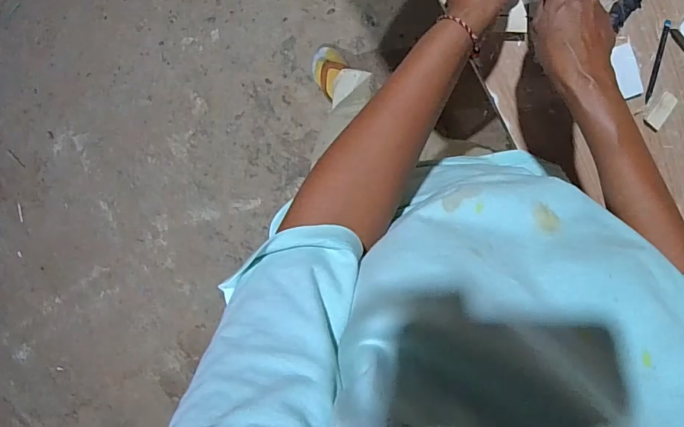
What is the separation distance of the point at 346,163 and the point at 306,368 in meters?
0.14

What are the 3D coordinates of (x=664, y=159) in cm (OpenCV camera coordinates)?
(38.0, -6.5, 44.4)

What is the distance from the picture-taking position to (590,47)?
0.932 feet

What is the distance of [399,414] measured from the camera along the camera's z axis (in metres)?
0.17

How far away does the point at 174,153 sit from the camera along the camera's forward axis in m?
1.33

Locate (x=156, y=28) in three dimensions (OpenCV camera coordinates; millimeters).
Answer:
(-596, -532, 1228)

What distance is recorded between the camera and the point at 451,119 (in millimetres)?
1144

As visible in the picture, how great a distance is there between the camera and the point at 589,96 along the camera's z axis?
0.930 ft

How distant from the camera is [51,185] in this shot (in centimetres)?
142.0

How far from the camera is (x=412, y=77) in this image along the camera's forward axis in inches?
12.15

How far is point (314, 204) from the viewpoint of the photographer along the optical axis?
29.6 cm

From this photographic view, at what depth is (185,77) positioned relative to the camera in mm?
1254

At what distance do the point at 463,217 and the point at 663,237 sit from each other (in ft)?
0.53

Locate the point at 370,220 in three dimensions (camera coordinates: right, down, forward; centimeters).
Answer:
(1.9, 0.4, 30.0)
